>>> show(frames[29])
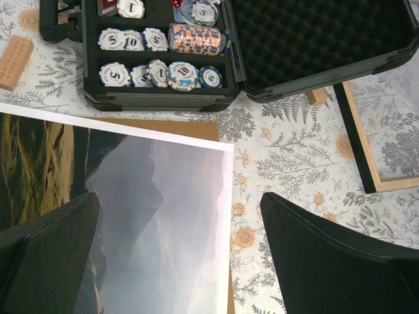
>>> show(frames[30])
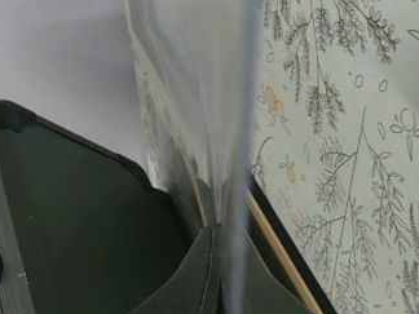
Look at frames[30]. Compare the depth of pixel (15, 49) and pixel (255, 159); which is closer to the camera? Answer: pixel (255, 159)
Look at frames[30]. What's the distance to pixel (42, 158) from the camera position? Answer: roughly 47.3 cm
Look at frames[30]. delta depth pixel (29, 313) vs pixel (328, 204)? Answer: roughly 8.9 cm
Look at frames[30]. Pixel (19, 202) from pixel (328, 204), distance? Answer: roughly 24.6 cm
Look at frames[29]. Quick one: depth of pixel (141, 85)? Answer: roughly 36.7 cm
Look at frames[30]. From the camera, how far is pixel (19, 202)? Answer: roughly 41.4 cm
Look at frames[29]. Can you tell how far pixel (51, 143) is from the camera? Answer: roughly 34.0 cm
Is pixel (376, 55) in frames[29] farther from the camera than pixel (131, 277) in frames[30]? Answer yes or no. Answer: no
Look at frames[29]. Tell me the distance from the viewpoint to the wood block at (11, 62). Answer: roughly 34.2 cm
